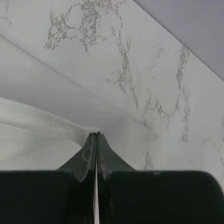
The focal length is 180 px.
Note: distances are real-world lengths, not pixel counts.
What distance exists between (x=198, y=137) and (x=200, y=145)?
13 millimetres

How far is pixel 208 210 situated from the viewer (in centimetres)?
3.1

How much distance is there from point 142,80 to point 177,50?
83mm

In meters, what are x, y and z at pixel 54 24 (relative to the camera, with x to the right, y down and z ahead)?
(-0.073, -0.111, 0.226)

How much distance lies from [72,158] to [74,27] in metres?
0.198

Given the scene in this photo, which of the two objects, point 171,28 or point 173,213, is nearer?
point 173,213

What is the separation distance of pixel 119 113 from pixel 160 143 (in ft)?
0.258

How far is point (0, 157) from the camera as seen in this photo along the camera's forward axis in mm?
191

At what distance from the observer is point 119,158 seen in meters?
0.094

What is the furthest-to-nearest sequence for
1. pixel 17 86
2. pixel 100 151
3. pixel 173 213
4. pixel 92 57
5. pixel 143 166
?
pixel 143 166
pixel 92 57
pixel 17 86
pixel 100 151
pixel 173 213

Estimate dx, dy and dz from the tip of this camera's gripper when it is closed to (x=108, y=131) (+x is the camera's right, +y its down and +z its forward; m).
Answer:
(0.008, 0.006, 0.097)

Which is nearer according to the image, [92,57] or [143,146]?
[92,57]

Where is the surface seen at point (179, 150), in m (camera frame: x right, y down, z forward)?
(0.104, 0.059, 0.288)

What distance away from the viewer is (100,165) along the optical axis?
85mm

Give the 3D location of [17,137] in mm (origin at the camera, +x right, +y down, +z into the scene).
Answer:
(-106, 28, 196)

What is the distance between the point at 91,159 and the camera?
3.59 inches

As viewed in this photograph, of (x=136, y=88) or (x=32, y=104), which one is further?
(x=136, y=88)

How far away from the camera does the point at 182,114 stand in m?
0.293

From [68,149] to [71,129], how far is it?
0.98 inches

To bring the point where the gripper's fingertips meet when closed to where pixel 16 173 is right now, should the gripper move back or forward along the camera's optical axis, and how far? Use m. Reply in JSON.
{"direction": "back", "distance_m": 0.116}

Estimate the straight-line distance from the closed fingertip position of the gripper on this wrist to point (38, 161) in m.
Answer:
0.100

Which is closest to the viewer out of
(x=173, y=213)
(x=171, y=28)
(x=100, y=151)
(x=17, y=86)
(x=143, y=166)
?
(x=173, y=213)

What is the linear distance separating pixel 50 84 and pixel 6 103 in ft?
0.178

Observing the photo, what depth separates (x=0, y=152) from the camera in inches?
7.53

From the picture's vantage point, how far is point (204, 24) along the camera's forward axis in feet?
0.831

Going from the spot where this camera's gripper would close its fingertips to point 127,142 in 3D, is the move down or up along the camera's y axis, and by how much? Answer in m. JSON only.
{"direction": "down", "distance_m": 0.021}

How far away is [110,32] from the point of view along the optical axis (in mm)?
254
